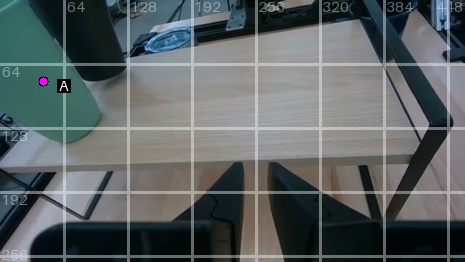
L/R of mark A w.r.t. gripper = Left
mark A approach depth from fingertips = 10.8 cm
